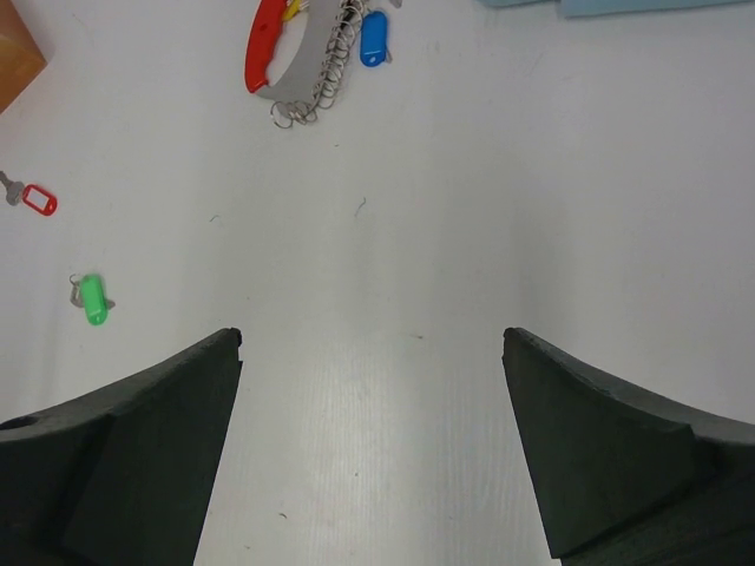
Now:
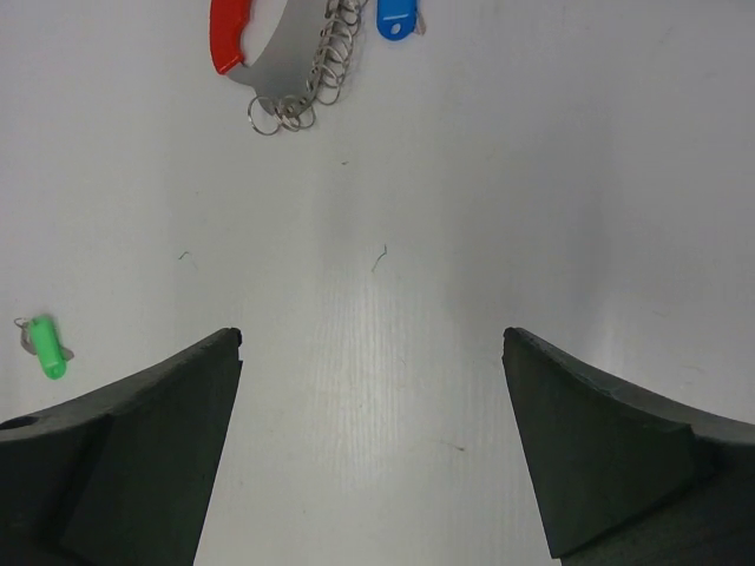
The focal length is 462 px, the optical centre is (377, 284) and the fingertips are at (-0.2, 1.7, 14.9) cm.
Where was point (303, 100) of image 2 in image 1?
[309, 106]
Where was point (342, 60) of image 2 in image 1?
[337, 79]
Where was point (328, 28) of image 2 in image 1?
[327, 60]
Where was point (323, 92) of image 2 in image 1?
[323, 100]
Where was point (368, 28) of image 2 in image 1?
[354, 60]
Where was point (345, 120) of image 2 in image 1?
[338, 118]
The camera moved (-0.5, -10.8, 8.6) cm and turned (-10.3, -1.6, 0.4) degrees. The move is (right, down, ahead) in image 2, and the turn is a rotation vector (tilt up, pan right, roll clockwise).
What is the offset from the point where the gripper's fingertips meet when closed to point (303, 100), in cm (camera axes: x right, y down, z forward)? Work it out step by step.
Match in image 1: (309, 106)
Lens distortion: small
Without the rotation = (309, 106) rotated by (10.3, 1.6, -0.4) degrees = (315, 4)
Shift in y = 4 − 100 = -96 px
Pixels from centre = 4 − 284 = -280 px
Depth = (focal length × move down − pixels from centre × move ahead) ÷ shift = (462 × (-10.8) − (-280) × 8.6) ÷ (-96) = (-4989.6 − (-2408)) ÷ (-96) = -2581.6 ÷ (-96) = 26.9 cm
Right of the camera = (x − centre x) × depth ÷ focal length = (303 − 377) × 26.9 ÷ 462 = -4.3 cm
Down from the camera = (y − centre y) × depth ÷ focal length = (100 − 284) × 26.9 ÷ 462 = -10.7 cm
From the fingertips = (right, down, depth) − fingertips = (-4.3, -10.7, 26.9) − (-0.2, 1.7, 14.9) = (-4.1, -12.4, 12.0) cm
Between the fingers? no
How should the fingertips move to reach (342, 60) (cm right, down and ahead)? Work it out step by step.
Match in image 1: (337, 79)
Lens distortion: small
Without the rotation = (337, 79) rotated by (10.3, 1.6, -0.4) degrees = (345, -29)
Shift in y = -29 − 60 = -89 px
Pixels from centre = -29 − 284 = -313 px
Depth = (focal length × move down − pixels from centre × move ahead) ÷ shift = (462 × (-10.8) − (-313) × 8.6) ÷ (-89) = (-4989.6 − (-2691.8)) ÷ (-89) = -2297.8 ÷ (-89) = 25.8 cm
Right of the camera = (x − centre x) × depth ÷ focal length = (342 − 377) × 25.8 ÷ 462 = -2.0 cm
Down from the camera = (y − centre y) × depth ÷ focal length = (60 − 284) × 25.8 ÷ 462 = -12.5 cm
From the fingertips = (right, down, depth) − fingertips = (-2.0, -12.5, 25.8) − (-0.2, 1.7, 14.9) = (-1.8, -14.2, 10.9) cm
Between the fingers? no
